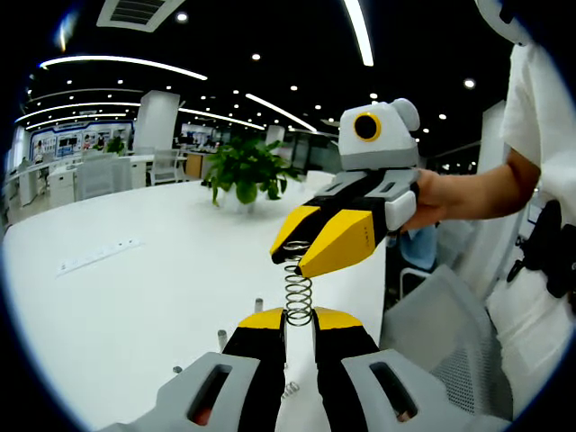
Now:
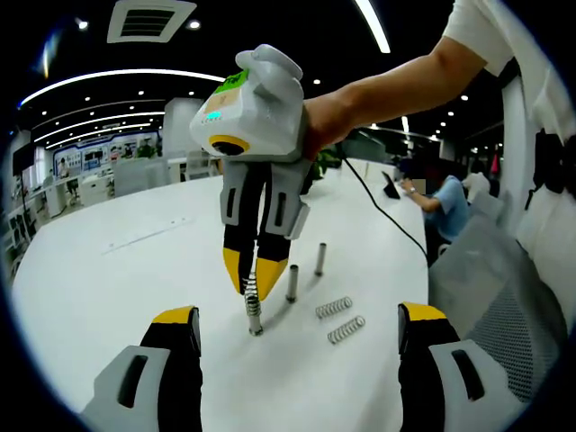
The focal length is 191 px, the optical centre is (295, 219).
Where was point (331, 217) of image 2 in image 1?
hidden
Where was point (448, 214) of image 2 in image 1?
[414, 239]
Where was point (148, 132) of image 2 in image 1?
[122, 123]
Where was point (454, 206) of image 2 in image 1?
[421, 230]
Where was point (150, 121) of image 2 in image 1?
[126, 112]
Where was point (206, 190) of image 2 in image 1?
[161, 201]
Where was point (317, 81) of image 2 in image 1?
[294, 87]
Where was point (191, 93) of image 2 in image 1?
[168, 87]
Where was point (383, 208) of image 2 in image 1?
hidden
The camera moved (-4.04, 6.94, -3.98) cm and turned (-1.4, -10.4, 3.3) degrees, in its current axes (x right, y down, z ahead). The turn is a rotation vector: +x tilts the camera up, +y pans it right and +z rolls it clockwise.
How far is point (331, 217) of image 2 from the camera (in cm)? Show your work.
Match in image 1: hidden, so can't triangulate
Estimated depth ≈ 58.8 cm
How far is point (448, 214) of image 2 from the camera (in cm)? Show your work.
Match in image 1: (414, 239)
Lens distortion: too large to triangulate
Estimated depth ≈ 84.5 cm
